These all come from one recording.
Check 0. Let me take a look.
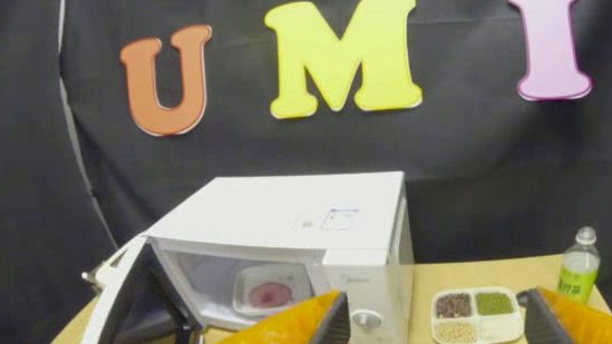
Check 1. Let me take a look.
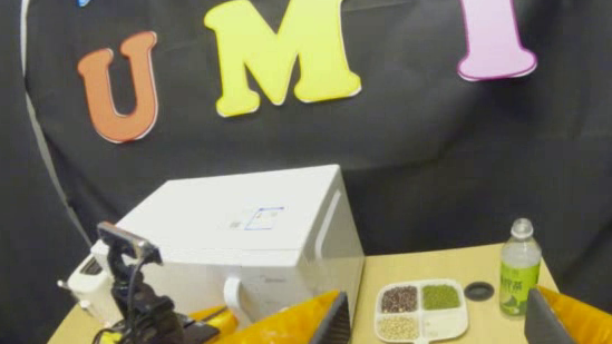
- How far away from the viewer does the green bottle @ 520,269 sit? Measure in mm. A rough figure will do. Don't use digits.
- Three hundred ninety-three millimetres
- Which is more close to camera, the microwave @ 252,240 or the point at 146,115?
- The microwave @ 252,240
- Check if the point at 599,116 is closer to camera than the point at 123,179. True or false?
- True
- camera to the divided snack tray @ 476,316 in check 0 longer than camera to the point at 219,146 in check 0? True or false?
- False
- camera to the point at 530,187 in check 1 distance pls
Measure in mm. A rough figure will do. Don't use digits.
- Six hundred sixty-seven millimetres
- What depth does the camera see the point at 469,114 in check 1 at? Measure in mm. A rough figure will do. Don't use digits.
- Six hundred forty-two millimetres
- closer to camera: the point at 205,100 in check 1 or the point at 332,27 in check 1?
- The point at 332,27 in check 1
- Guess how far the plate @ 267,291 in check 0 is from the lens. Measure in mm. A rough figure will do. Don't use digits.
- Six hundred forty-five millimetres
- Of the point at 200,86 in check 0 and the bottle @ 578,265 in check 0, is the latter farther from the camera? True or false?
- False
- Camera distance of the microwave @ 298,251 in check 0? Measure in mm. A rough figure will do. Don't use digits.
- Four hundred forty-two millimetres
